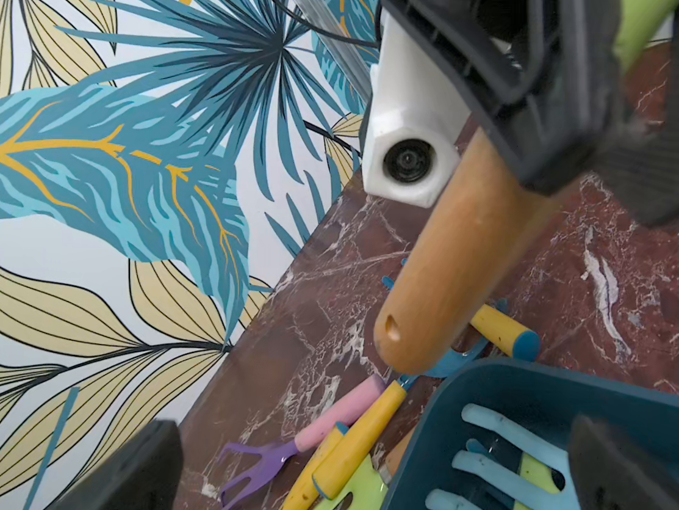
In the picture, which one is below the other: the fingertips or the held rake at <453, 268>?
The fingertips.
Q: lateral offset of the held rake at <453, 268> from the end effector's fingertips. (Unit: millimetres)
Right 19 millimetres.
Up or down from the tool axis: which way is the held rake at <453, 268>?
Up.
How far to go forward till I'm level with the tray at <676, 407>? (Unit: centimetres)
7.3 centimetres.
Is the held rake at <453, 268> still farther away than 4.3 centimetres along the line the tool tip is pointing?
No.
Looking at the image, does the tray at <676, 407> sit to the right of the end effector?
Yes.
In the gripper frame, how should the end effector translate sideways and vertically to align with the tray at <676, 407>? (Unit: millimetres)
Right 147 millimetres / down 85 millimetres.
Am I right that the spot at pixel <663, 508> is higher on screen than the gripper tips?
No.
